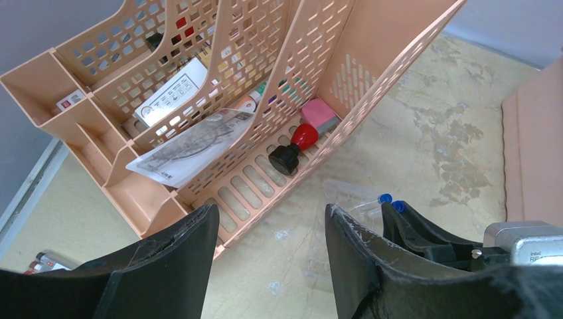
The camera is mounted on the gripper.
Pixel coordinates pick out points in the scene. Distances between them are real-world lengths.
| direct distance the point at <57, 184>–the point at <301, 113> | 0.358 m |
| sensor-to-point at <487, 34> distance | 0.540 m |
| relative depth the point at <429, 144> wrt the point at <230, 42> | 0.150 m |
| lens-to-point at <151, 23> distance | 0.422 m |
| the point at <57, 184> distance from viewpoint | 0.387 m |
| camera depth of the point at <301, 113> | 0.440 m |
